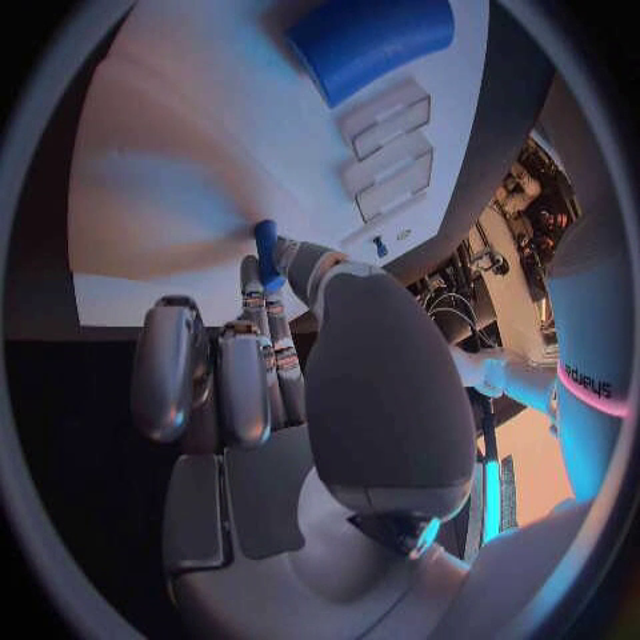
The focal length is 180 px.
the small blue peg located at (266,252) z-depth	4.8 inches
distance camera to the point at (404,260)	14.2 inches
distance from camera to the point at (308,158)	3.9 inches
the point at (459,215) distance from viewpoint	10.0 inches
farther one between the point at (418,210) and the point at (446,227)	the point at (446,227)
